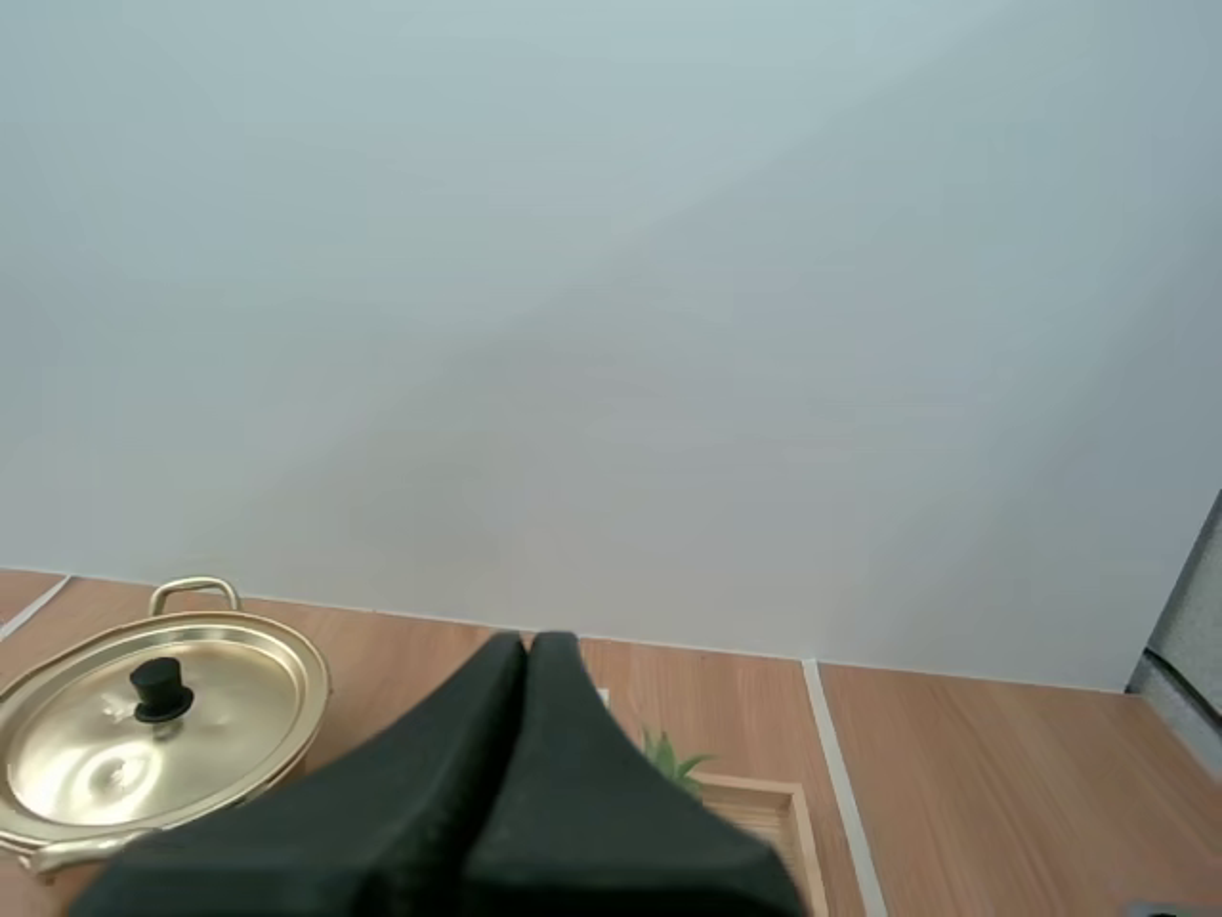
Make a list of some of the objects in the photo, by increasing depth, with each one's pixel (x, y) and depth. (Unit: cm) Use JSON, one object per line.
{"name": "gold metal pot", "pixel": [153, 723], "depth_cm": 38.1}
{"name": "wooden tray", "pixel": [776, 812], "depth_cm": 44.6}

